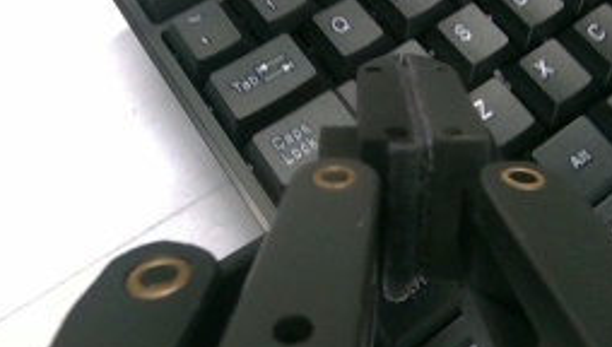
range to pixel (567, 340): 4.9 cm
range to pixel (85, 32): 15.4 cm
range to pixel (309, 234): 6.3 cm
range to pixel (579, 148): 11.0 cm
range to pixel (333, 121): 11.6 cm
range to pixel (56, 160): 13.9 cm
distance camera to pixel (538, 8): 12.2 cm
distance pixel (333, 121) to pixel (56, 160): 7.3 cm
